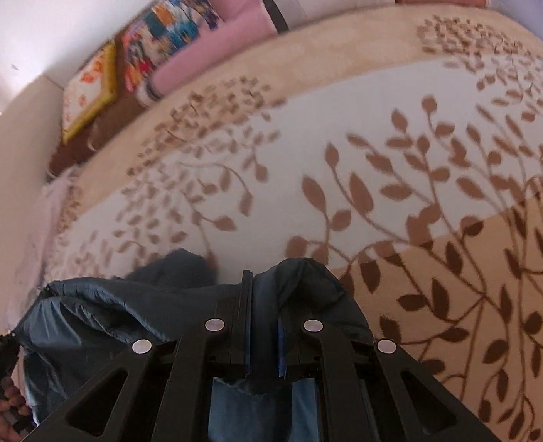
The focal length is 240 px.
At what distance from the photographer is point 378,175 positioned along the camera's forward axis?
0.200m

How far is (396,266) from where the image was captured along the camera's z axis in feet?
0.533

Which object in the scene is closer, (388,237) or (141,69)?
(388,237)

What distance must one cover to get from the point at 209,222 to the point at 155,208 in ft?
0.398

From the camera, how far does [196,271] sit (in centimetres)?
22.2

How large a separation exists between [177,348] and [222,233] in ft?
0.606

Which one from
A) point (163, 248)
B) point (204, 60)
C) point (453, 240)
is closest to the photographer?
point (453, 240)

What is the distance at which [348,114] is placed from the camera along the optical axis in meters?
0.247

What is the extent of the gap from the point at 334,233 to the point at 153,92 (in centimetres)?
64.3

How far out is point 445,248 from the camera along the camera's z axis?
0.149 m

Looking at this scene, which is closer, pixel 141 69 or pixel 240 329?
pixel 240 329

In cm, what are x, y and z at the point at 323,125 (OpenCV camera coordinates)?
(6.1, -10.9, 25.5)

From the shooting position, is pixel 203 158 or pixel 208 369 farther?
pixel 203 158

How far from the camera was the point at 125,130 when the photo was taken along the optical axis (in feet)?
1.965

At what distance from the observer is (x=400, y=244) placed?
167 mm

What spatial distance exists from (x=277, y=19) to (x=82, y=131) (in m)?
0.842

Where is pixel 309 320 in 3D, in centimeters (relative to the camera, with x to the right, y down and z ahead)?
(1.4, 3.7, 8.3)

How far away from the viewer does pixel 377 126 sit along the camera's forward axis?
0.732 ft

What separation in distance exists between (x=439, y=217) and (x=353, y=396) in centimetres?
16.9

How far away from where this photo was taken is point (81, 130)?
694 millimetres

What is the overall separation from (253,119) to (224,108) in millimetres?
85

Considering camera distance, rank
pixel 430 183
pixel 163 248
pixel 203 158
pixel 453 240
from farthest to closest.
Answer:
1. pixel 203 158
2. pixel 163 248
3. pixel 430 183
4. pixel 453 240

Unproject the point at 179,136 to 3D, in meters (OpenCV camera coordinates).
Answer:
(-0.166, -0.154, 0.391)
